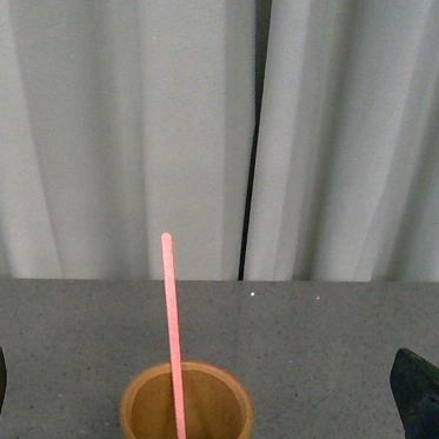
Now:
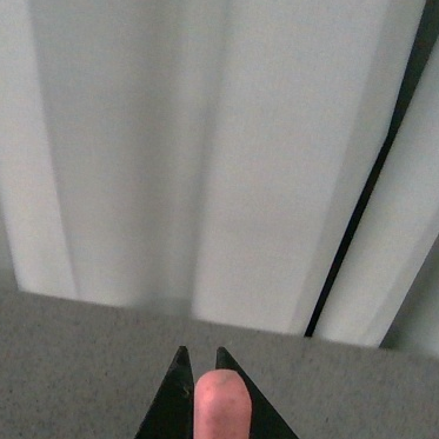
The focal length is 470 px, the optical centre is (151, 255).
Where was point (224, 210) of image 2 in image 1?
[159, 186]
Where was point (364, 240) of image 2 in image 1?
[256, 197]
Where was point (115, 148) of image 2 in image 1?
[82, 153]
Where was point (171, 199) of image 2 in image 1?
[124, 189]
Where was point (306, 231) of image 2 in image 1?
[215, 192]
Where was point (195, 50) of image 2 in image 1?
[126, 83]
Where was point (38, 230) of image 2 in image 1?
[31, 223]
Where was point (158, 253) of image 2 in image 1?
[120, 233]
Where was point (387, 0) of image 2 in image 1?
[226, 40]
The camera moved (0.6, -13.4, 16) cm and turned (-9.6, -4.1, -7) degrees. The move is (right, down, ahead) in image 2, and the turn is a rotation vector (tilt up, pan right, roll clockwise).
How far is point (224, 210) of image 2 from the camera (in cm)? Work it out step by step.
In image 1: (159, 186)
Lens distortion: small
Without the rotation = (159, 186) rotated by (9.6, 4.1, 7) degrees = (207, 106)
Parallax in y = 106 - 210 = -104 px
Pixels from centre = 106 - 255 = -149 px
Depth = (focal length · move down - pixels from centre · move ahead) / parallax = (470 · (-13.4) - (-149) · 16) / (-104) = (-6298 - (-2384)) / (-104) = -3914 / (-104) = 37.6 cm
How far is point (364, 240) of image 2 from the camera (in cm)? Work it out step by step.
In image 1: (256, 197)
Lens distortion: small
Without the rotation = (256, 197) rotated by (9.6, 4.1, 7) degrees = (308, 129)
Parallax in y = 129 - 240 = -111 px
Pixels from centre = 129 - 255 = -126 px
Depth = (focal length · move down - pixels from centre · move ahead) / parallax = (470 · (-13.4) - (-126) · 16) / (-111) = (-6298 - (-2016)) / (-111) = -4282 / (-111) = 38.6 cm
